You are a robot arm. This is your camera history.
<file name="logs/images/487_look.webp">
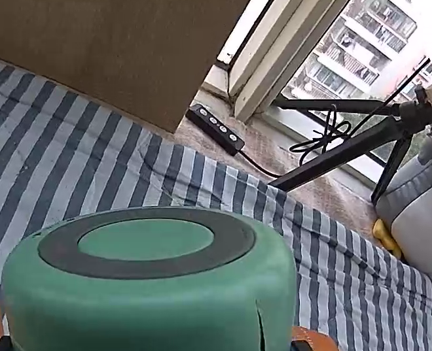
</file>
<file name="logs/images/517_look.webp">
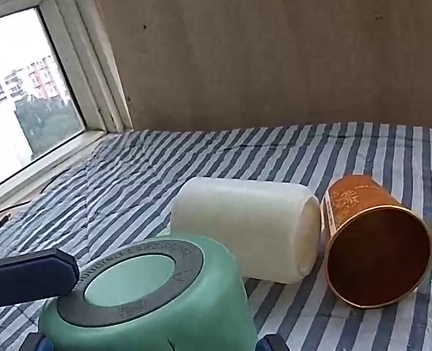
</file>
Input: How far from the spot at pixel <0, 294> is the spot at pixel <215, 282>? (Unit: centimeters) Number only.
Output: 7.8
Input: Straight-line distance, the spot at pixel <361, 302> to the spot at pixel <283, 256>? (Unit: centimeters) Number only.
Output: 6.2
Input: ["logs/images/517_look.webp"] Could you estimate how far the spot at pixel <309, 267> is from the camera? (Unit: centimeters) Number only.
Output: 28.1
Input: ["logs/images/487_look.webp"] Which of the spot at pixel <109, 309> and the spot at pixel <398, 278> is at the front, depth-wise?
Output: spot at pixel <109, 309>
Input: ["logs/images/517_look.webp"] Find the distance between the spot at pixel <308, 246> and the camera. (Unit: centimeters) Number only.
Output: 27.5
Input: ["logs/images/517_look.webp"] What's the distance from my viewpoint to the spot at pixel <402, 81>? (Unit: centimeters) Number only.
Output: 49.1
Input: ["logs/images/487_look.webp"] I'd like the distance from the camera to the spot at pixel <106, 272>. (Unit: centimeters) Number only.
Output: 8.0
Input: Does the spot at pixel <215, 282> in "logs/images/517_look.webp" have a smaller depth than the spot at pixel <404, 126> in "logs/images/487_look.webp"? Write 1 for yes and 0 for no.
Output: 1
